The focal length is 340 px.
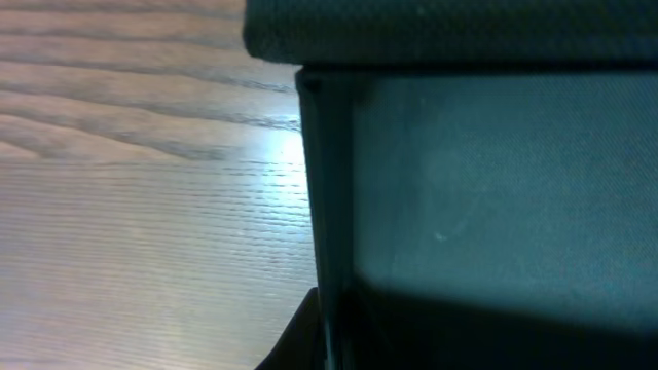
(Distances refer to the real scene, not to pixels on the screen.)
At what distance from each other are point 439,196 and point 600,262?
76 mm

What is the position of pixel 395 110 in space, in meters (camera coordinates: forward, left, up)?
(0.118, -0.022, 0.027)

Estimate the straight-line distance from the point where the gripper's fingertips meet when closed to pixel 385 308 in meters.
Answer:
0.085

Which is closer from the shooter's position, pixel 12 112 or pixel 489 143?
pixel 489 143

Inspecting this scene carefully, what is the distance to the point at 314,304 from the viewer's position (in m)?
0.080

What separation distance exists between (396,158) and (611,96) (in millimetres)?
71

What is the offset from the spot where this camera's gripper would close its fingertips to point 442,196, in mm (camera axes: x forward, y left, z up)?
(38, -45, 29)

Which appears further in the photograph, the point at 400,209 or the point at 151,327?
the point at 151,327

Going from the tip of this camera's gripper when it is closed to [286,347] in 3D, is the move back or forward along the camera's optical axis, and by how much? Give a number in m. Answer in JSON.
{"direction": "back", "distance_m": 0.035}

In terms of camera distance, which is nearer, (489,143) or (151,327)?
(489,143)

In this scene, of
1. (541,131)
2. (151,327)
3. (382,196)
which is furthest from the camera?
(151,327)

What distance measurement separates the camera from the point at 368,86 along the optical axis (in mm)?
115

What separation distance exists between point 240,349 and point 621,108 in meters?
0.233

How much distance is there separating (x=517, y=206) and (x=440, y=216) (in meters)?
0.029

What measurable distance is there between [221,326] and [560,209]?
19.4 cm

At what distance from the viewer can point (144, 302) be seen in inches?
8.18

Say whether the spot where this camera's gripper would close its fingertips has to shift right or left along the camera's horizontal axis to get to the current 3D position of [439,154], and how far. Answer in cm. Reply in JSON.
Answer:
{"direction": "right", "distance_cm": 4.1}

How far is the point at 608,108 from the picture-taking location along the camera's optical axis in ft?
0.354

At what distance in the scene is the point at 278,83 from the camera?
0.406 feet

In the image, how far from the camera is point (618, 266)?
139mm

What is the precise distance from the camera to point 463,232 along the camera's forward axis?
5.53 inches

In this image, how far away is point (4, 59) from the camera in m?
0.135

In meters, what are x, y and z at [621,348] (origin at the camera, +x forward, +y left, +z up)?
(0.165, -0.144, -0.081)

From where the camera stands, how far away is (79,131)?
0.148 meters

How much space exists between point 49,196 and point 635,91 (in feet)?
0.835

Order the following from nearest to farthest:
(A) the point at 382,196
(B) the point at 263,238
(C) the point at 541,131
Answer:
(C) the point at 541,131 < (A) the point at 382,196 < (B) the point at 263,238

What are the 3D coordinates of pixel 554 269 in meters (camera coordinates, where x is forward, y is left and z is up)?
(0.144, -0.097, -0.037)
